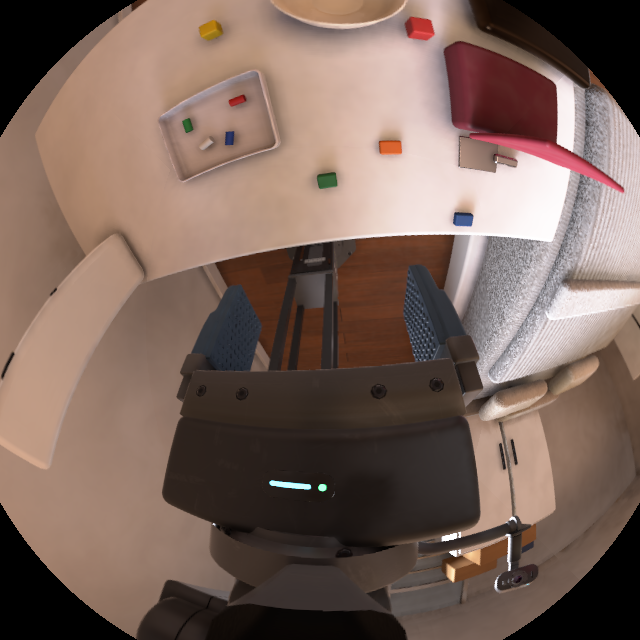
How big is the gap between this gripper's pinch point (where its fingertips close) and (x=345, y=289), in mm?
1304

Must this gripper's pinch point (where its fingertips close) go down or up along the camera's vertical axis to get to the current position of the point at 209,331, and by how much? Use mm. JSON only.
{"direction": "down", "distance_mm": 19}

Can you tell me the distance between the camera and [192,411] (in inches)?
2.54

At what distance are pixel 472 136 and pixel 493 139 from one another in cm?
4.0

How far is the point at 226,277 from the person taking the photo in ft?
4.494

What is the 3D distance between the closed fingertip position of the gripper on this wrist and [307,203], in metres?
0.227

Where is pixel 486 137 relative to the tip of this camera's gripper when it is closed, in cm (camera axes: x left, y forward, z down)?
(-16.9, -0.5, -17.6)

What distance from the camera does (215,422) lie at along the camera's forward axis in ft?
0.200

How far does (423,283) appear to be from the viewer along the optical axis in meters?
0.098

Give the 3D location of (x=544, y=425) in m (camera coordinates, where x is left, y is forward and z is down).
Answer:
(-2.695, 1.452, 1.266)

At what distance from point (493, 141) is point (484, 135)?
0.058 feet

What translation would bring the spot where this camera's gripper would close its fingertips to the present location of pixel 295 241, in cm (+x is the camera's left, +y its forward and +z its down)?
(4.3, 21.1, -11.4)

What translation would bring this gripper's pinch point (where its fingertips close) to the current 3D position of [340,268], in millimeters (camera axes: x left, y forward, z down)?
(-119, 1163, -294)

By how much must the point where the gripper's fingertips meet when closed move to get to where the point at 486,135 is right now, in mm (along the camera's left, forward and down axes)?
(-168, -7, -177)

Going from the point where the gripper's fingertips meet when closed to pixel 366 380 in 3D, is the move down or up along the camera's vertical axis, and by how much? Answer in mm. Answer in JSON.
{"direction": "down", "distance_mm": 31}

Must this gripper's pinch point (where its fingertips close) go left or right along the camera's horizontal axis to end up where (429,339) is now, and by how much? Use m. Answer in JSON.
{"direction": "right", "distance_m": 0.042}

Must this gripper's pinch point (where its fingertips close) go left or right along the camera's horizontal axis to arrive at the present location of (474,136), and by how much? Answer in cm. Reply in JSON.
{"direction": "right", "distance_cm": 17.0}

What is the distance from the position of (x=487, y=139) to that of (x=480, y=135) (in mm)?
10

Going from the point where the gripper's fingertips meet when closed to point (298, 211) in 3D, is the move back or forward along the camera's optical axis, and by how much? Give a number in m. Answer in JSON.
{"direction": "forward", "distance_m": 0.172}

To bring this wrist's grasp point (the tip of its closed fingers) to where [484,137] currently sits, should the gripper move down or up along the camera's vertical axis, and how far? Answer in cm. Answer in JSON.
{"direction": "up", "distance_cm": 17.8}
